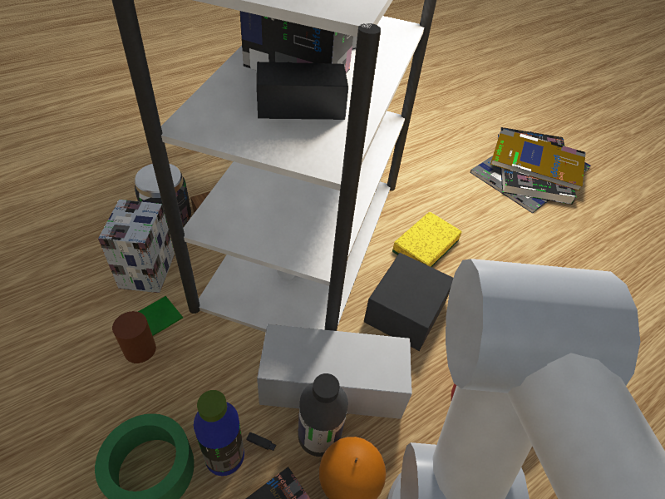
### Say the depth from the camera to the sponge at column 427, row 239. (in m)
~0.886 metres

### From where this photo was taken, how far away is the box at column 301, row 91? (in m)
~0.548 metres

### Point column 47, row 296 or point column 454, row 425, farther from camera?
point column 47, row 296

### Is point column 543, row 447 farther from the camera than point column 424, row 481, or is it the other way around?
point column 424, row 481

